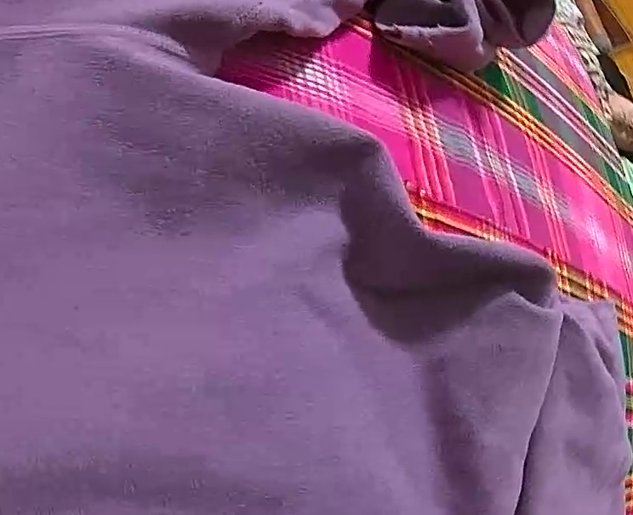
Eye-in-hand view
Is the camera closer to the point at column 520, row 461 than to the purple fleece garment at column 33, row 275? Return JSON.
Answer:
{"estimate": false}
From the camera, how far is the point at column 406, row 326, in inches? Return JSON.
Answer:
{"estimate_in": 8.0}
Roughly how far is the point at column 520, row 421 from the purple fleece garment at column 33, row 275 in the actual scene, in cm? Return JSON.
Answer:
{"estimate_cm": 19.9}
